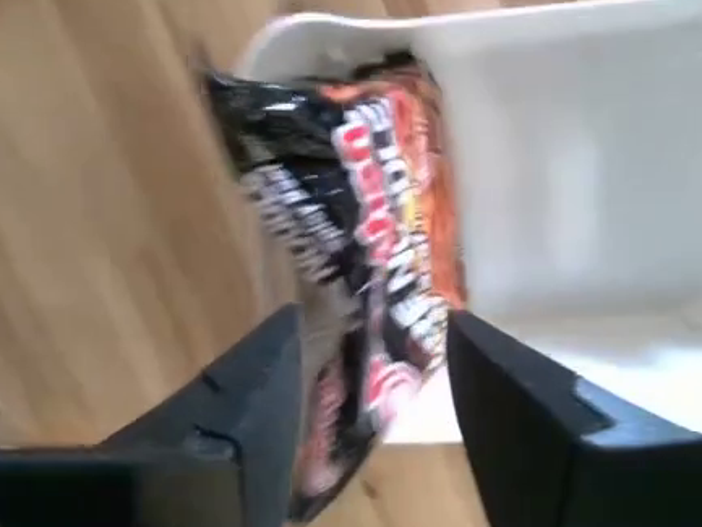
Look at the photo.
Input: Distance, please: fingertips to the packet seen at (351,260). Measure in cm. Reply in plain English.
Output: About 2.7 cm from the packet seen at (351,260).
